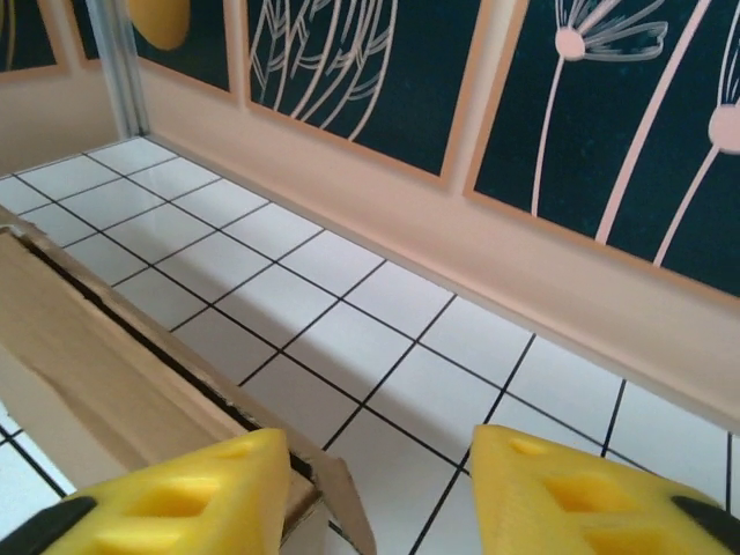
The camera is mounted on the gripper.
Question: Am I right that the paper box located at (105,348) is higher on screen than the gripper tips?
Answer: yes

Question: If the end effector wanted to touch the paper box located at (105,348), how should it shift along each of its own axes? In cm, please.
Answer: left by 14.0 / down by 6.4 / forward by 12.8

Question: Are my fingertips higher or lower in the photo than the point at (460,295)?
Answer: lower

